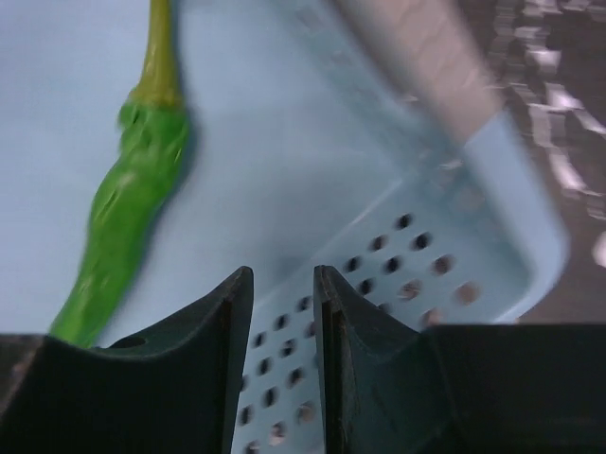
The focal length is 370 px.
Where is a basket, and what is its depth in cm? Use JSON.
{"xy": [316, 169], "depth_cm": 18.5}
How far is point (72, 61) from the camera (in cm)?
20.5
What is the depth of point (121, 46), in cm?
20.0
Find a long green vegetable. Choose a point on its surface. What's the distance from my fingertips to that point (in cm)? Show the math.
Where the fingertips would meet: at (283, 272), depth ≈ 14.9 cm
Long green vegetable: at (152, 118), depth ≈ 18.8 cm
Ahead = object depth - fingertip depth = 18.8 - 14.9 = 3.9 cm
Right of the fingertips ≈ -6.8 cm
Down from the fingertips ≈ -7.4 cm
Total distance = √(ahead² + right² + down²) = √(3.9² + (-6.8)² + (-7.4)²) = 10.8 cm
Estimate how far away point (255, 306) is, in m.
0.197
